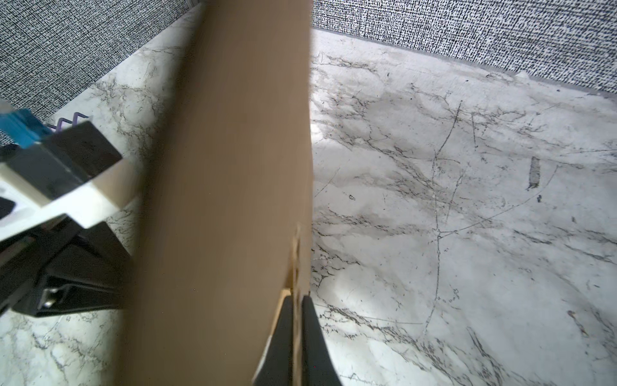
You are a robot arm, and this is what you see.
[request] Estimate the distance between the camera and the spot at (346,265).
[reply] About 23.8 cm.
[request] Tell me the distance between the camera and the spot at (53,31).
[reply] About 48.4 cm.
[request] Between the spot at (153,94) and the spot at (517,24), what's closest to the camera?
[reply] The spot at (517,24).
[request] Which sits in front relative to the camera, the spot at (479,59) or the spot at (515,189)?
[reply] The spot at (515,189).
[request] At what distance from the camera does the spot at (54,177) appear?
[reply] About 10.9 cm.
[request] What is the direct line distance between the spot at (517,24) and the spot at (54,177)?
[reply] About 52.2 cm.
